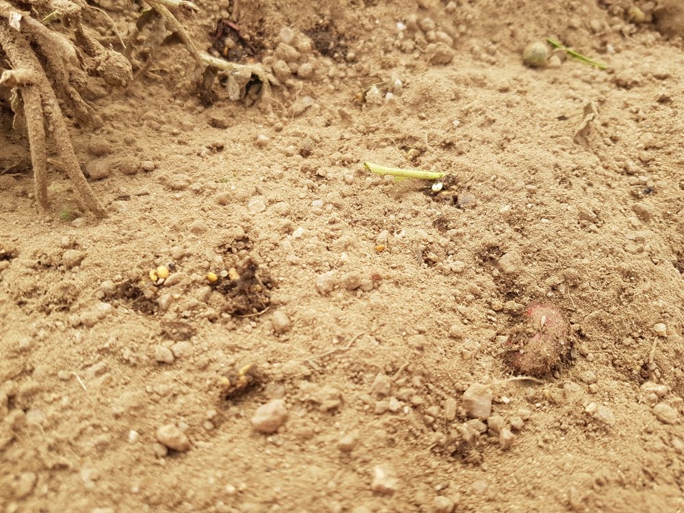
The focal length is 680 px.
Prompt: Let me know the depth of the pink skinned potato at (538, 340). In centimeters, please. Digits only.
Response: 44.9

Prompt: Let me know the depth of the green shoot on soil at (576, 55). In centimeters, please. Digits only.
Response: 63.9

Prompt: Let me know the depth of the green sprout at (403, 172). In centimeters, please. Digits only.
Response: 52.4

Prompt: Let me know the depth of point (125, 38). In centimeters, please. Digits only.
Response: 54.9

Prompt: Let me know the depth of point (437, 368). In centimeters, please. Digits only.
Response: 42.9

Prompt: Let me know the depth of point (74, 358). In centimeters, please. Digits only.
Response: 41.3

